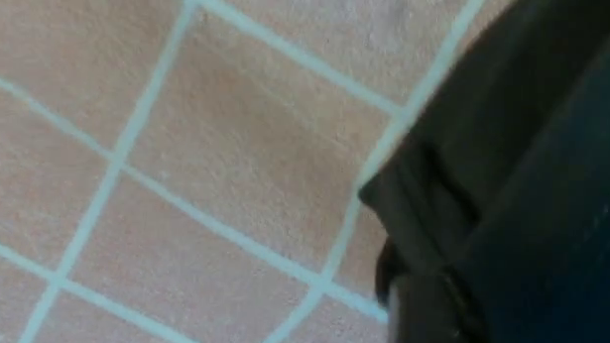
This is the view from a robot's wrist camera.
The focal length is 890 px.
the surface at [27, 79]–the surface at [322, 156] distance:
6.2 centimeters
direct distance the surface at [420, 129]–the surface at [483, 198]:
2.0 centimeters
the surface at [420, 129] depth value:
18.0 centimeters
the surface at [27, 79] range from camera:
17.8 centimeters
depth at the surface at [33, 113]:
18.1 centimeters
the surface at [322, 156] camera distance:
18.4 centimeters
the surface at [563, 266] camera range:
16.6 centimeters
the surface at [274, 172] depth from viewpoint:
18.5 centimeters
